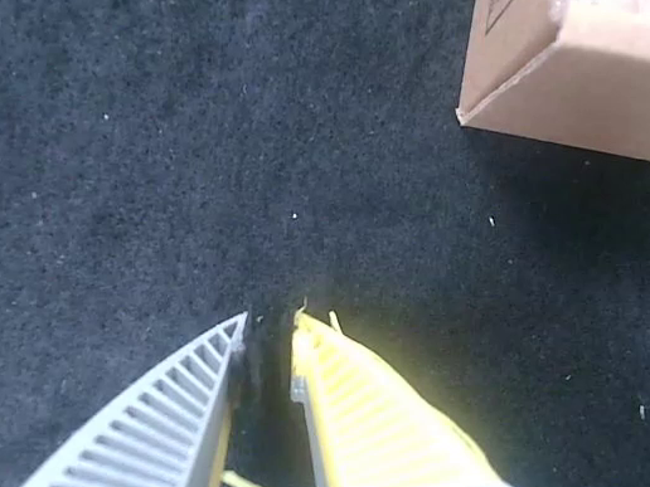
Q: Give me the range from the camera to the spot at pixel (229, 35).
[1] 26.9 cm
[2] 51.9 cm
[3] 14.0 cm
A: 3
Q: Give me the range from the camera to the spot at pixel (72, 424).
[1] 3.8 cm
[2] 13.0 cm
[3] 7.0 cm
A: 2
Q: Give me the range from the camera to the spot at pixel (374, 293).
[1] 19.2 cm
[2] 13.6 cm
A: 2
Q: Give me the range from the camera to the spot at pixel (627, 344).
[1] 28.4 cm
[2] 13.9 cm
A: 2
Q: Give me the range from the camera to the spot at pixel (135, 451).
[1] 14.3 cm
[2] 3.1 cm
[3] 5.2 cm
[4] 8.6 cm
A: 4
